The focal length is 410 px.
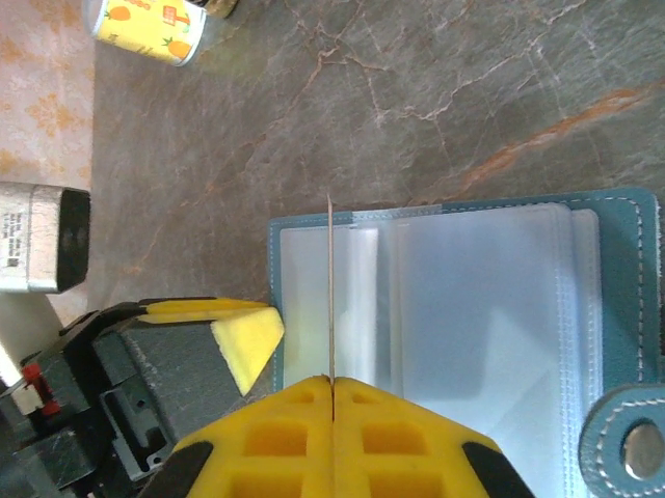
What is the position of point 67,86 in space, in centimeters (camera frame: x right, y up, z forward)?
(-37.9, 22.4, 56.5)

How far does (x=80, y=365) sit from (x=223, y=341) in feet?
0.175

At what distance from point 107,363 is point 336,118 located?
0.142 meters

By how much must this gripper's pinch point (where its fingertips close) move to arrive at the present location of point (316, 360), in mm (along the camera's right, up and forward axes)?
(-10, -17, 90)

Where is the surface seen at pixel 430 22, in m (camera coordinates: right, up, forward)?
(0.035, 0.083, 0.150)

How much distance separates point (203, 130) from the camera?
28.5 cm

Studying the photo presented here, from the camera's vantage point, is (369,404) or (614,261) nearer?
(369,404)

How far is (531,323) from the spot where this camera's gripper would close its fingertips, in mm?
60

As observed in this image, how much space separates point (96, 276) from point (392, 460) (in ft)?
1.712

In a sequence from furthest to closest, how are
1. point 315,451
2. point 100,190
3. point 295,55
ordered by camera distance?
1. point 100,190
2. point 295,55
3. point 315,451

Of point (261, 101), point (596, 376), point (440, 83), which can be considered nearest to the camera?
point (596, 376)

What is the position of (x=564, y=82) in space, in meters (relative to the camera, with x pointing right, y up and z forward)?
(0.066, 0.047, 0.117)

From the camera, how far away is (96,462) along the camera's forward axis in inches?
5.70

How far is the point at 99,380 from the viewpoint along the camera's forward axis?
163 mm

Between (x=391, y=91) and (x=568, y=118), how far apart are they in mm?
70

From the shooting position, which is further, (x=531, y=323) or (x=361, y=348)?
(x=361, y=348)

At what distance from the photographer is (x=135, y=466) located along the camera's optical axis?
0.166 m

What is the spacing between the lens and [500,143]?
130 mm

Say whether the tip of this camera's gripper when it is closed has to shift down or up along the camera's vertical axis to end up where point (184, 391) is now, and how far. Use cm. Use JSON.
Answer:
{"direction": "down", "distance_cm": 2.5}

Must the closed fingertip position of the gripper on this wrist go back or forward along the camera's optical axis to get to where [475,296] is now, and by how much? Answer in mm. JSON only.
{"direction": "forward", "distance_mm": 32}

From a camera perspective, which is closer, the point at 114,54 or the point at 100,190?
the point at 114,54

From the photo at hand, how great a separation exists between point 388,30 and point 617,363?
0.143 m

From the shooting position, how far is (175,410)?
0.166 m

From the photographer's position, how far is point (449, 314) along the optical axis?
131mm

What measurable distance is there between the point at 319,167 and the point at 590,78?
0.115 meters

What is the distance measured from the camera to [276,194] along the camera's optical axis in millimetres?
219

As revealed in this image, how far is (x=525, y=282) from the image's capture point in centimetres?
11.5
